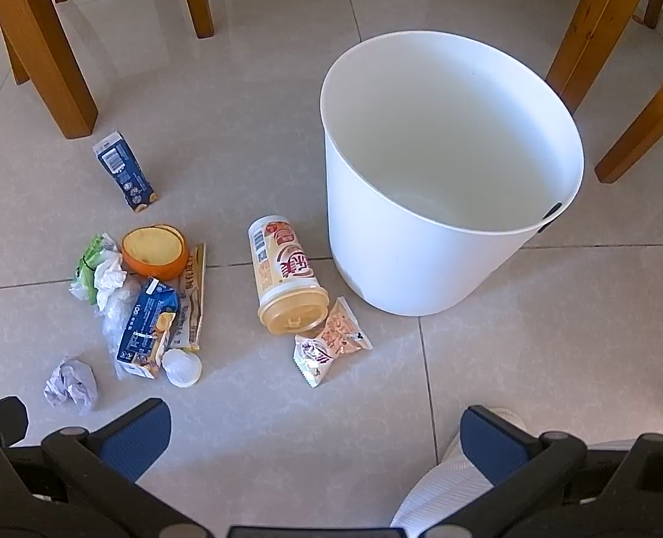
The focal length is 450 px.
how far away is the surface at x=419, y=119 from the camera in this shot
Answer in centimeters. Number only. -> 40.8
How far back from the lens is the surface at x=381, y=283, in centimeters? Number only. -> 43.3
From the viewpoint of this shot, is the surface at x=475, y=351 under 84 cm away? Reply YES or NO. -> YES
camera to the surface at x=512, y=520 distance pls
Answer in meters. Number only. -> 0.056
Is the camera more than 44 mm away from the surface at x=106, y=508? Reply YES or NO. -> YES
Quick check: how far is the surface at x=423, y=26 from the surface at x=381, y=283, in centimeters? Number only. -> 59.7
